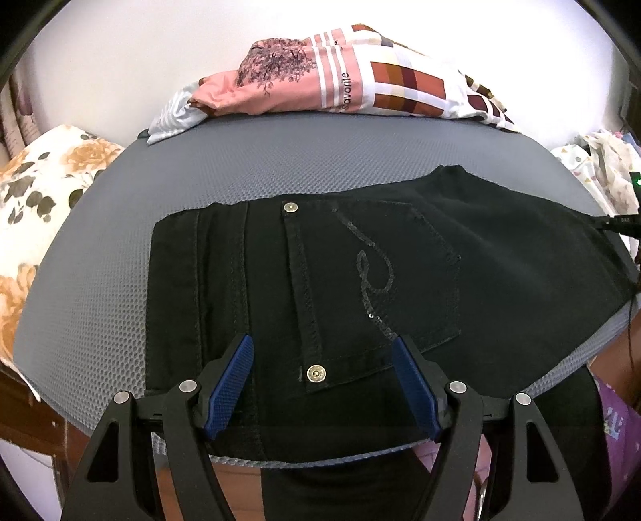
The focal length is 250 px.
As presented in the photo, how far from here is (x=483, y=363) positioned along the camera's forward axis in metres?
0.12

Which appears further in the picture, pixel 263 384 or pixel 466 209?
pixel 466 209

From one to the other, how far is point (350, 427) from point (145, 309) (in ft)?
0.57

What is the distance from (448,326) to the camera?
5.23 inches

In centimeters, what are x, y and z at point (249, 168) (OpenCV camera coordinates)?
(-8.9, -12.7, 28.0)

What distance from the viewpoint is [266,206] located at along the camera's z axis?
18.5cm

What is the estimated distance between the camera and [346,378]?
117 mm

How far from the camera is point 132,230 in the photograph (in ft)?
0.73

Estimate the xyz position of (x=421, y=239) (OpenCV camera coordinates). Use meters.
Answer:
(0.074, -0.023, 0.168)

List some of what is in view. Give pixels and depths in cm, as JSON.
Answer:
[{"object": "black pants", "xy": [400, 281], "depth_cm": 14.9}]

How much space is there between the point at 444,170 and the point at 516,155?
316 mm

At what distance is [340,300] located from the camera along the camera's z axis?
5.57 inches

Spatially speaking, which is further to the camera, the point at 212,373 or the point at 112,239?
the point at 112,239

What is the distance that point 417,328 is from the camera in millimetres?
132

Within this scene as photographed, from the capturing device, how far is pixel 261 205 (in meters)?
0.19

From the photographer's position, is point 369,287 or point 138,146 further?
point 138,146

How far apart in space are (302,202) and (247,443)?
16.7 cm

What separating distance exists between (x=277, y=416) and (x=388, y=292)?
95mm
